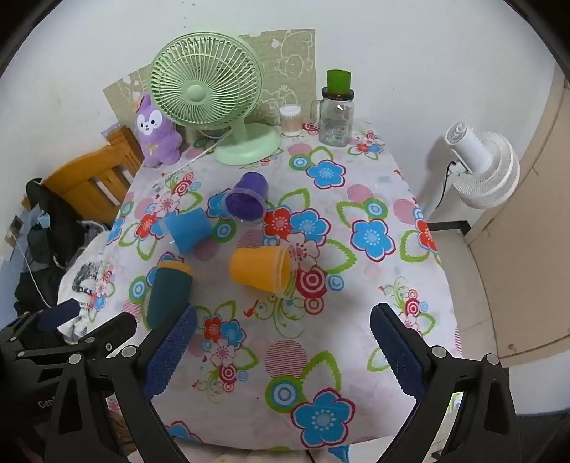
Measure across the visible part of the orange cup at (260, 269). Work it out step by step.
Real size ≈ 6.1 cm
Edges: (260, 246), (260, 290)
Apparent size = 290 − 246 = 44 px
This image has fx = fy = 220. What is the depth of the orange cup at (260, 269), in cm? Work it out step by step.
Depth = focal length × real size / apparent size = 220 × 6.1 / 44 = 30.5 cm
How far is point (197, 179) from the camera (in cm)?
48.7
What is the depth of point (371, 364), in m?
0.259
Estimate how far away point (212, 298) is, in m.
0.335
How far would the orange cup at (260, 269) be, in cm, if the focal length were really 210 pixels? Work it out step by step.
Depth = focal length × real size / apparent size = 210 × 6.1 / 44 = 29.1 cm
